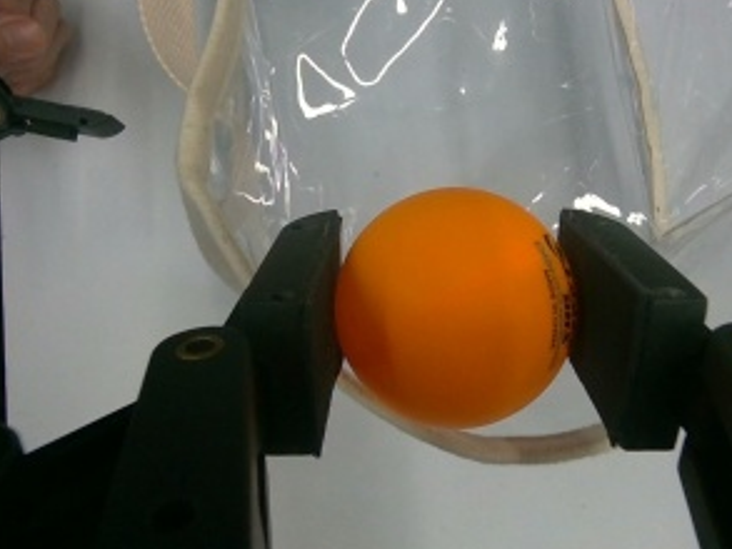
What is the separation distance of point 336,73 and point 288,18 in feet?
0.158

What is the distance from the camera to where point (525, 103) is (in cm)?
31.7

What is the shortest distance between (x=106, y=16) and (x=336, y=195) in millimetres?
191

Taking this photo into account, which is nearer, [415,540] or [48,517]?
[48,517]

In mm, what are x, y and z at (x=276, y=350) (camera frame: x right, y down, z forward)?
(-12, 11, 78)

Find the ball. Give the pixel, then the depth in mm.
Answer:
(455,305), 85 mm

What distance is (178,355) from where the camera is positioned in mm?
73

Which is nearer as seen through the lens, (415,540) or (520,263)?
(520,263)

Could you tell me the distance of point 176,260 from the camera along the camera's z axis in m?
0.335

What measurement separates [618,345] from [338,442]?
25.6 centimetres

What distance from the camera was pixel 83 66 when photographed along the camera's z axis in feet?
1.165

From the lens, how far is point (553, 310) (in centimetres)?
8.7

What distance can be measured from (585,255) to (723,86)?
294mm

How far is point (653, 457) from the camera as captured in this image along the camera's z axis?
0.292m

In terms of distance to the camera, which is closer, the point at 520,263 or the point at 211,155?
the point at 520,263

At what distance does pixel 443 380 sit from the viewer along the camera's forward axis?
8.7 centimetres

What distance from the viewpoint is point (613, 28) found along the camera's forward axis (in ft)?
1.028

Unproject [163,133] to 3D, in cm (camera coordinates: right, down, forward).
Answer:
(-12.4, -8.7, 34.4)
